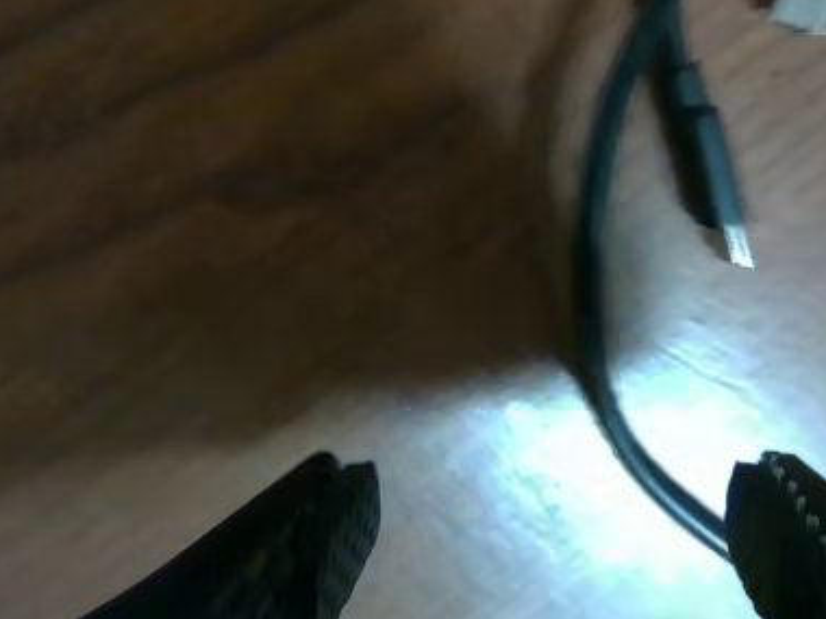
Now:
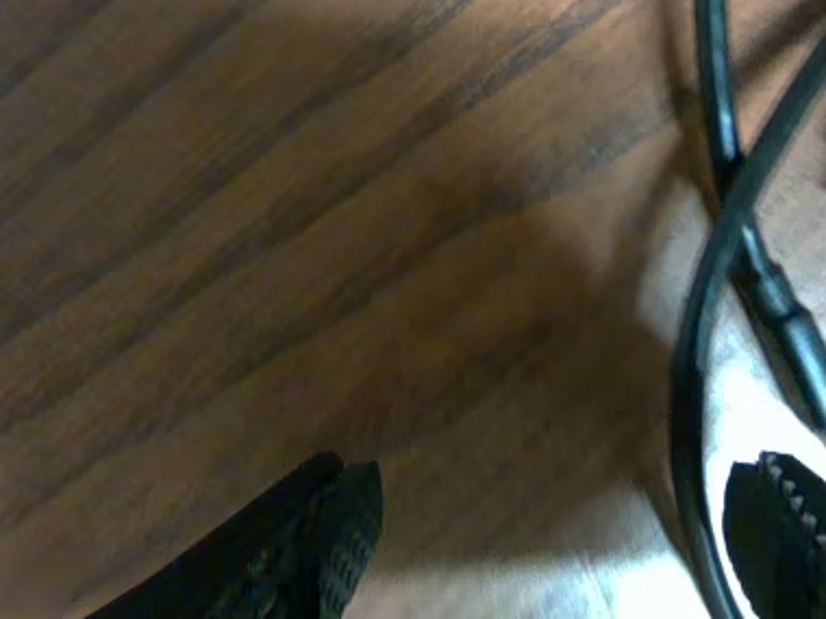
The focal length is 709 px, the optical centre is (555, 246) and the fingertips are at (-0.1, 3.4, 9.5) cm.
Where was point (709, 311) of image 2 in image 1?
[623, 105]
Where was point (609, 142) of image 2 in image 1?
out of view
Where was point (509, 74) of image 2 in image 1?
out of view
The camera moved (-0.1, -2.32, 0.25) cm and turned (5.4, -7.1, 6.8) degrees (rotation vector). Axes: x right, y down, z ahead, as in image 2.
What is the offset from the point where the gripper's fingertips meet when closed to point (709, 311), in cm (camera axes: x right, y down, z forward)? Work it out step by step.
Same point in image 1: (623, 105)
Lens distortion: small
Corrected for the turn = (623, 105) rotated by (-5.4, 7.1, -6.8) degrees = (698, 159)
Shift in y = 159 - 311 = -152 px
Pixels from centre = 159 - 246 = -87 px
Depth = (focal length * move down - pixels from centre * move ahead) / shift = (709 * (-2.32) - (-87) * 0.25) / (-152) = (-1644.88 - (-21.75)) / (-152) = -1623.13 / (-152) = 10.7 cm
Right of the camera = (x - centre x) * depth / focal length = (709 - 555) * 10.7 / 709 = 2.3 cm
Down from the camera = (y - centre y) * depth / focal length = (311 - 246) * 10.7 / 709 = 1.0 cm
From the fingertips = (right, down, depth) - fingertips = (2.3, 1.0, 10.7) - (-0.1, 3.4, 9.5) = (2.4, -2.4, 1.2) cm
Between the fingers? no
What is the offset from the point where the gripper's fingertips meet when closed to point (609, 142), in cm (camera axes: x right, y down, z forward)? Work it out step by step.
Same point in image 1: out of view, so can't triangulate
Depth ≈ 10.4 cm
Right of the camera = (x - centre x) * depth / focal length = (609 - 555) * 10.4 / 709 = 0.8 cm
Down from the camera = (y - centre y) * depth / focal length = (142 - 246) * 10.4 / 709 = -1.5 cm
From the fingertips = (right, down, depth) - fingertips = (0.8, -1.5, 10.4) - (-0.1, 3.4, 9.5) = (0.9, -4.9, 0.9) cm
Between the fingers? no
